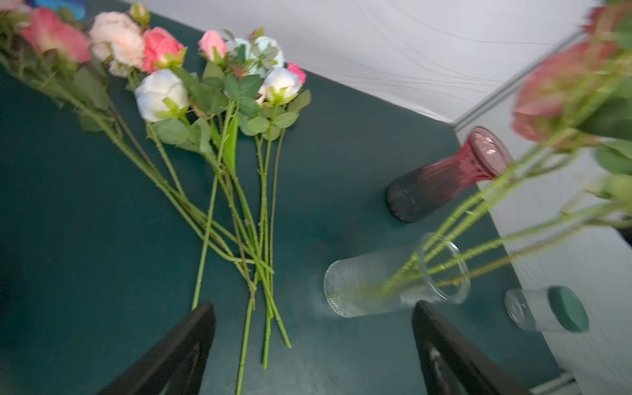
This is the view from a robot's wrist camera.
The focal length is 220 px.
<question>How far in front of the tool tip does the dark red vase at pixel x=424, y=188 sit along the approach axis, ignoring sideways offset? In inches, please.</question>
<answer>Looks like 12.9 inches.</answer>
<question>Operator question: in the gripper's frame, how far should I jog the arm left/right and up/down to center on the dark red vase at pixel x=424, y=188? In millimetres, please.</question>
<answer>You'd move 221 millimetres right and 103 millimetres down.</answer>
